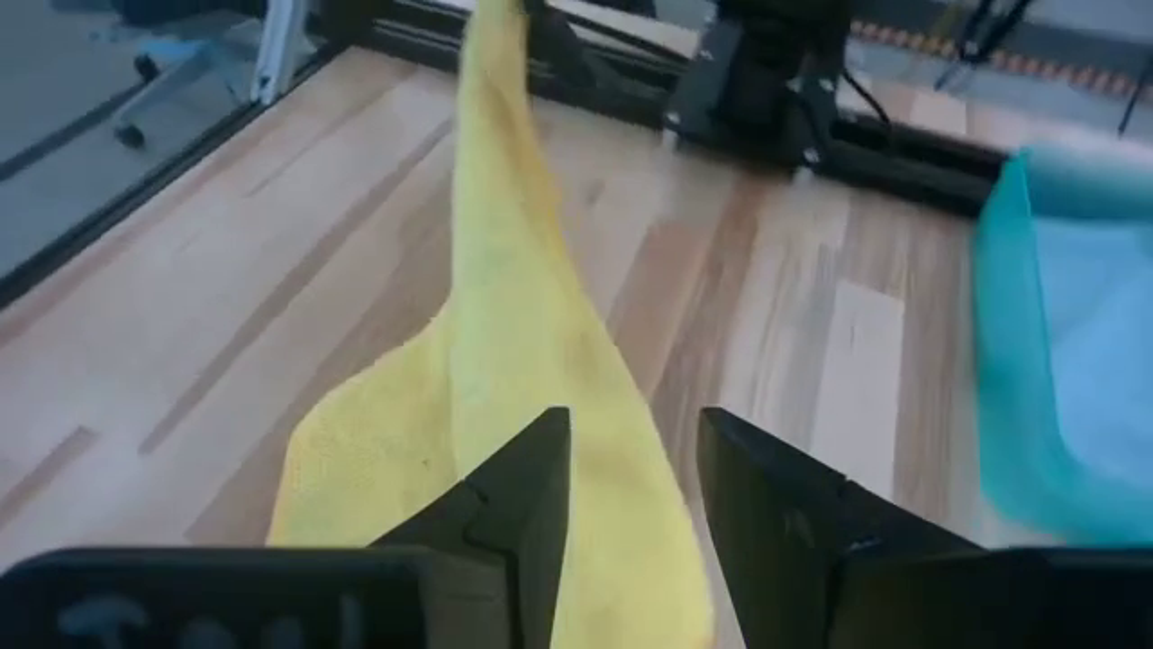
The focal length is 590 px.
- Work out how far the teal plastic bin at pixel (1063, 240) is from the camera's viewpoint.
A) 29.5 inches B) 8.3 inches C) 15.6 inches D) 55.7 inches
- C) 15.6 inches
